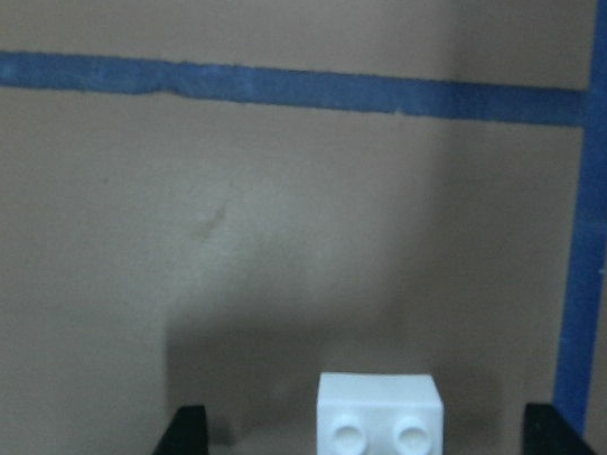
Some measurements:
Along the camera's viewing axis, the spot at x=531, y=430 is 138 millimeters out.
The distance between the camera and the spot at x=289, y=146 comes out to 147 millimeters.
The spot at x=453, y=115 sits 143 millimeters from the camera.
Measured point to point, the spot at x=355, y=361 and the spot at x=326, y=225 are 41 millimeters apart.
As the crow flies, the spot at x=531, y=430 to the spot at x=96, y=50 is 159 millimeters.
The z-distance from the camera to the spot at x=355, y=361 is 153 millimeters.
From the viewpoint of this photo, the spot at x=96, y=50 is 149 millimeters away.
